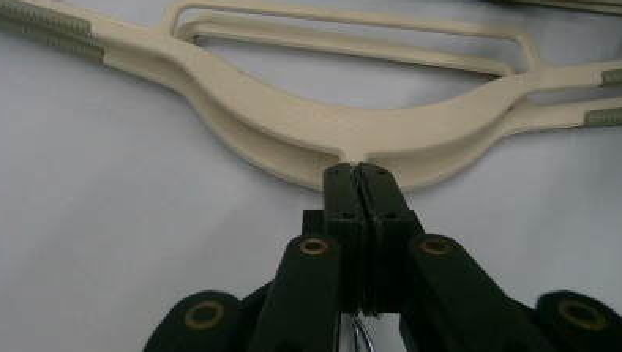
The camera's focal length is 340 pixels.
need distance the point at 425,116 to the metal hook at 360,340
6.8 cm or so.
Which object lies further away from the lens, the point at 217,150 or the point at 425,116?
Farther: the point at 217,150
Which lies at a shorter distance from the camera: the metal hook at 360,340 or the point at 51,33?
I'd say the metal hook at 360,340.
Need depth of the point at 280,253 from the camera.
I'd estimate 12.3 cm.
Work out how far the point at 512,51 is from the camera's viewpoint.
16.3 cm, roughly.
What depth does the camera see the point at 333,89 at?
About 15.0 cm.
